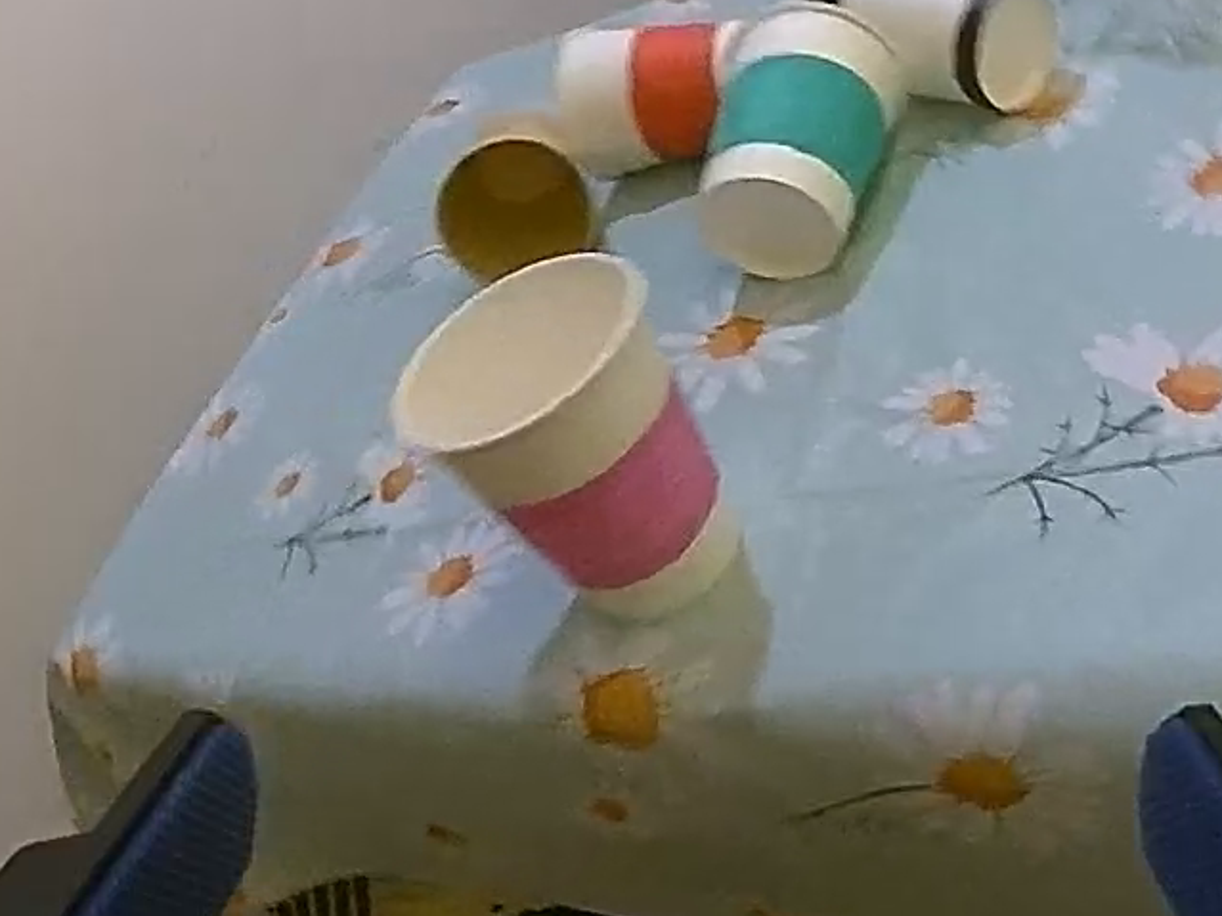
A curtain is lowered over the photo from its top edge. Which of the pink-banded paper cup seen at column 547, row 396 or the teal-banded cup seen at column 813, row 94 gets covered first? The teal-banded cup
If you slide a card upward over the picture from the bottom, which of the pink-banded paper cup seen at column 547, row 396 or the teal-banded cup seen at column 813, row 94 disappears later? The teal-banded cup
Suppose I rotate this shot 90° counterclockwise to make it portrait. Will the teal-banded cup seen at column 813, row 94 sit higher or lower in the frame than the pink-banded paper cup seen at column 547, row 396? Higher
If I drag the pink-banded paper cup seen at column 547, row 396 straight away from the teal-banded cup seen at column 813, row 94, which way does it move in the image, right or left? Left
